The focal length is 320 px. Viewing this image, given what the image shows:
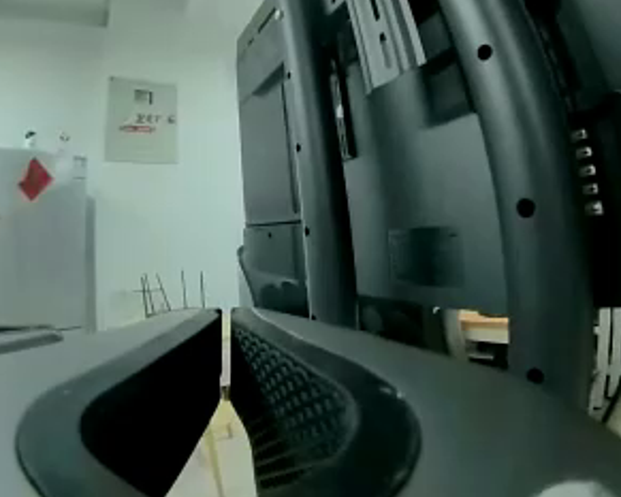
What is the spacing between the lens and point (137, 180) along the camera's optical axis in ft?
5.638

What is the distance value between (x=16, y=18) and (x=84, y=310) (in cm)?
209.0

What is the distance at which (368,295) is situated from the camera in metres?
0.414

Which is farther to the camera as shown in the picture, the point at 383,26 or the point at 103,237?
the point at 103,237

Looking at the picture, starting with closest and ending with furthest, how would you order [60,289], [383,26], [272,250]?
[383,26] < [272,250] < [60,289]

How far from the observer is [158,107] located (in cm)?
176.3

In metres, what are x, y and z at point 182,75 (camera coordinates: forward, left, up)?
(1.850, 0.847, 1.164)

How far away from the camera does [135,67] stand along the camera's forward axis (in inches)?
64.89

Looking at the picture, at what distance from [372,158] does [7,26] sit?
2592 mm

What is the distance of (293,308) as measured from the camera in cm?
231.7

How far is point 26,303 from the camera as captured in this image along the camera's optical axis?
1094mm

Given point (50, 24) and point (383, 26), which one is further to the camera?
point (50, 24)

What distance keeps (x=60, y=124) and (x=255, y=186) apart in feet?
5.431

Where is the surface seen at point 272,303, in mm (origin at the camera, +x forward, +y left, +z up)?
(2228, 249, -377)

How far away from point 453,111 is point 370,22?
0.120 m

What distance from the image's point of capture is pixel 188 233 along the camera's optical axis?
1938mm

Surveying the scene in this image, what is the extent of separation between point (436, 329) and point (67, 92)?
7.419 ft

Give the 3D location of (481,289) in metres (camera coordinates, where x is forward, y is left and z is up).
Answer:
(0.290, -0.150, -0.040)

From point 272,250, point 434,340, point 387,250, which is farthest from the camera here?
point 434,340

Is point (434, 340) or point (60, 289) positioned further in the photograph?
point (60, 289)

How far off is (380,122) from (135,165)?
1784 millimetres

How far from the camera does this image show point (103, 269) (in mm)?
1620

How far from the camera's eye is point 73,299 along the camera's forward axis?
1.253 meters
